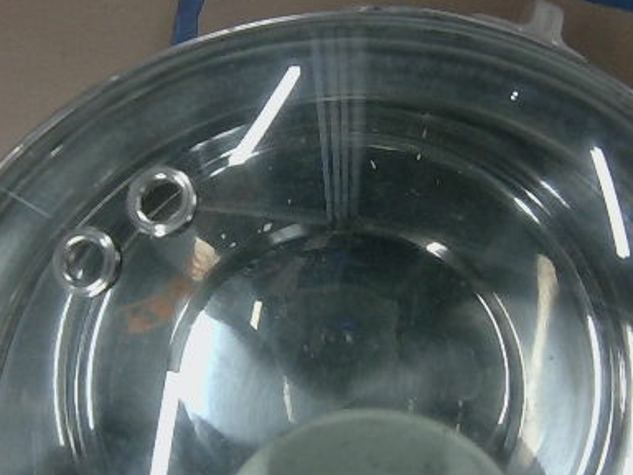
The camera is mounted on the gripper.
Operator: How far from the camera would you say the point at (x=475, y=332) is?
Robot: 0.232 m
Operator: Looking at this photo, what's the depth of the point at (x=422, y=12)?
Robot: 0.177 m
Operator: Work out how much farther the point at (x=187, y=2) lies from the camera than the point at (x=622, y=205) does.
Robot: 0.112 m
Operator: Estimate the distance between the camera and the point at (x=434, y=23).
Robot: 0.180 m
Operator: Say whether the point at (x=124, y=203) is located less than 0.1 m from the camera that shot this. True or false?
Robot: false
